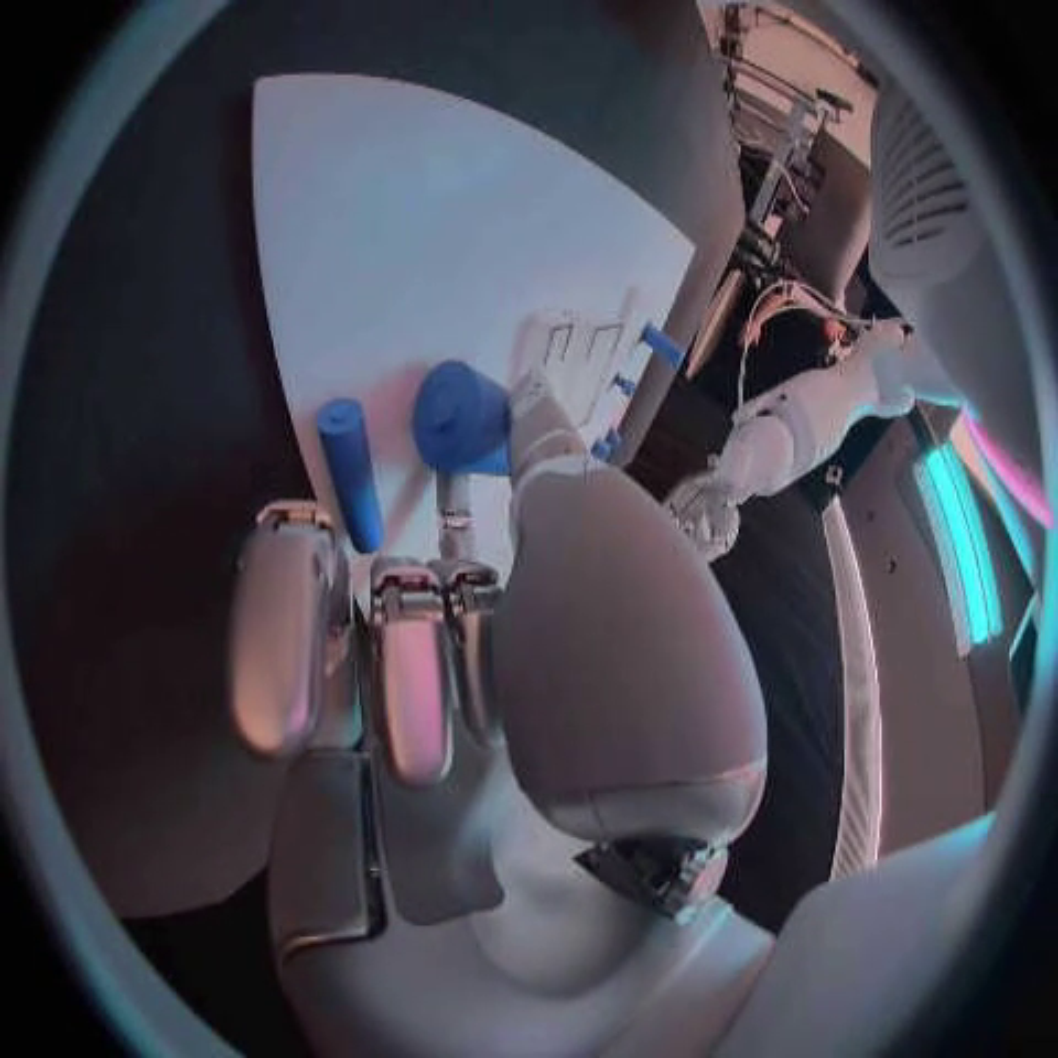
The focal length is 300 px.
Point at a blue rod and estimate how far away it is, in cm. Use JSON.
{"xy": [349, 468], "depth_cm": 8.0}
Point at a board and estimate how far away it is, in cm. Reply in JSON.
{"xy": [419, 221], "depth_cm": 6.7}
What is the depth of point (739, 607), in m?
1.09
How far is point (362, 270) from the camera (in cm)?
6.3
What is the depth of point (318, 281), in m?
0.06
